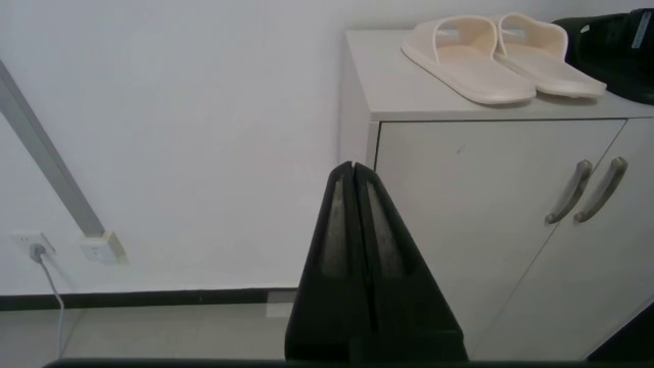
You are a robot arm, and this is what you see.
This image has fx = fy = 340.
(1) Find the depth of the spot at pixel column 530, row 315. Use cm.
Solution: Approx. 61.7 centimetres.
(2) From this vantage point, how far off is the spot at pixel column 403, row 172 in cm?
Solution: Approx. 36.9 centimetres.
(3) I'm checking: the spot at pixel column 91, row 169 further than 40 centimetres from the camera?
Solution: Yes.
